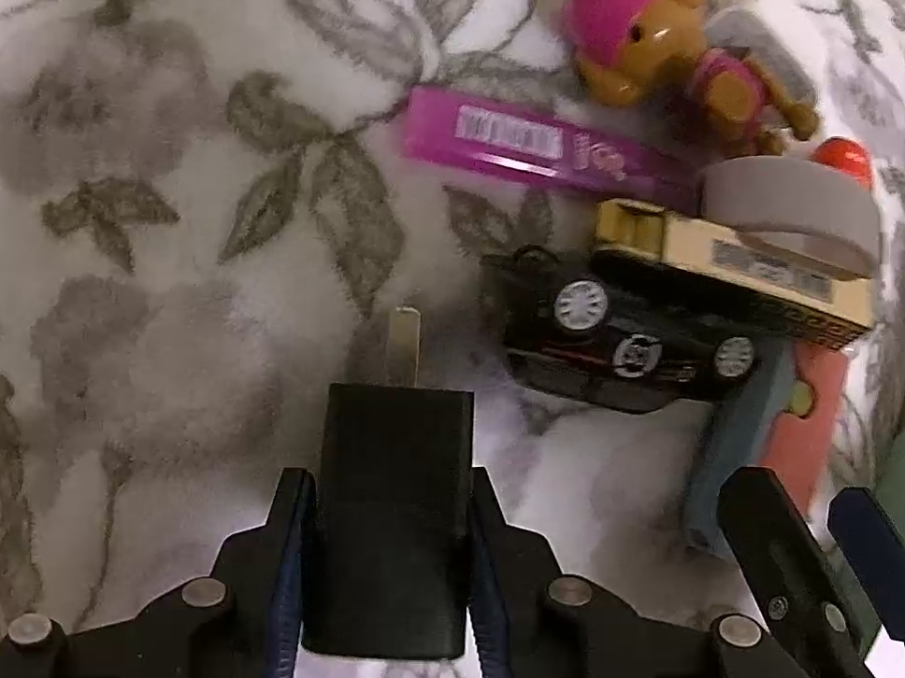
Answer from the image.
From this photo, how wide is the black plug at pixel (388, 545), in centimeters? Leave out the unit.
2.7
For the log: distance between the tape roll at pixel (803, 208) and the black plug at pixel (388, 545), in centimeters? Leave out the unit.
12.1
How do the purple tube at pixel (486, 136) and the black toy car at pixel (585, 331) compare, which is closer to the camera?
black toy car
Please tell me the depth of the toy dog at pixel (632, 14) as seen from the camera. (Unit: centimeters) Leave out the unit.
11.5
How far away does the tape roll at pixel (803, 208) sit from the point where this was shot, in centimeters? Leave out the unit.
10.7
